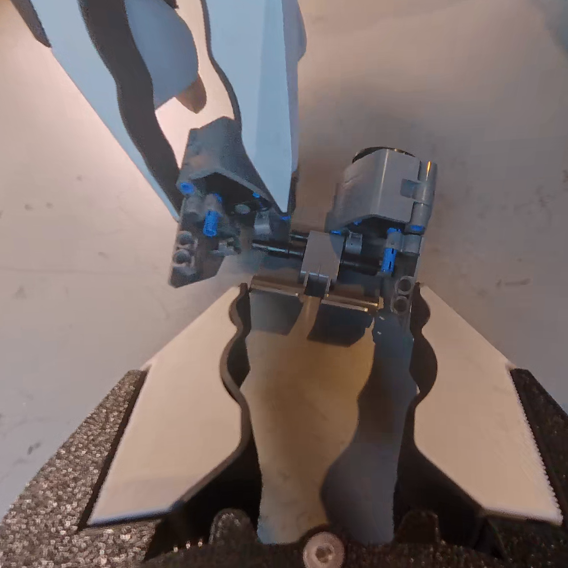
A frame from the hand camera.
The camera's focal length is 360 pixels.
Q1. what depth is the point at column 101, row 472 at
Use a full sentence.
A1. The z-distance from the camera to the point at column 101, row 472 is 0.069 m.

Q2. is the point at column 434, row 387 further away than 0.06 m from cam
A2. yep

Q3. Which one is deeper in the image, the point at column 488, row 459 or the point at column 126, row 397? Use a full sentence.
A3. Depth comparison of the point at column 126, row 397 and the point at column 488, row 459: the farther is the point at column 126, row 397.

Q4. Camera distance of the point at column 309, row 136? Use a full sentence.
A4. The point at column 309, row 136 has a depth from the camera of 0.205 m.

